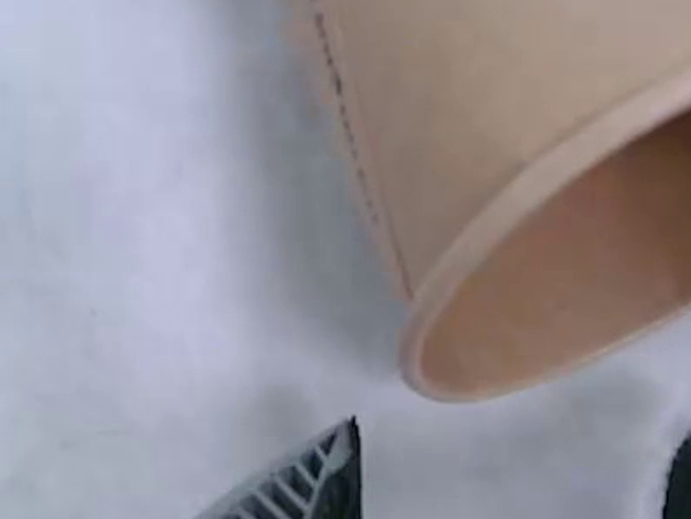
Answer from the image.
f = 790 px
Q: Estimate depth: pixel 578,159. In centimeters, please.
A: about 7.8cm
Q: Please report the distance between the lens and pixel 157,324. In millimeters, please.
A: about 164mm
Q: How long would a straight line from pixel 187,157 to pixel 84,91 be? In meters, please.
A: about 0.026m
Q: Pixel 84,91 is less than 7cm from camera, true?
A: nope
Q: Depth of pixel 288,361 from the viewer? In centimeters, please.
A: about 15.9cm
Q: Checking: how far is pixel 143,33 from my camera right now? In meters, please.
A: about 0.169m
